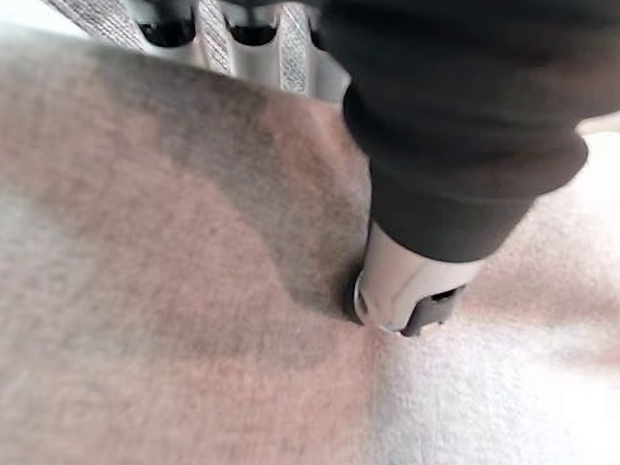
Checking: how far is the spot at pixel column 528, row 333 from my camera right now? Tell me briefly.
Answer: Looks like 11.8 centimeters.
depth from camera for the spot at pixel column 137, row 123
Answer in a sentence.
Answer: It's 8.8 centimeters away.
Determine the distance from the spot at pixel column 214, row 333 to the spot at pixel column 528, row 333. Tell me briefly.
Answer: 9.4 centimeters or so.
